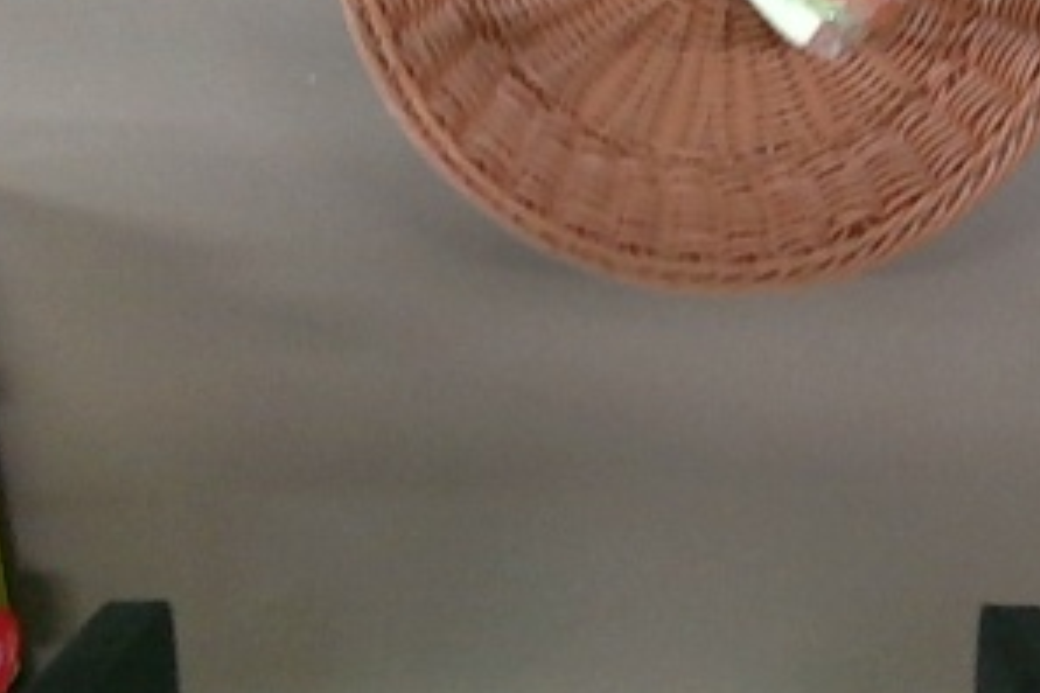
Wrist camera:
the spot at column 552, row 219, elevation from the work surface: 1.8 in
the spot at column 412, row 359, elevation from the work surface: 0.0 in
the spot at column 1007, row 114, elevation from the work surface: 1.9 in
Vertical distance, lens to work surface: 22.0 in
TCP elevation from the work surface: 16.6 in
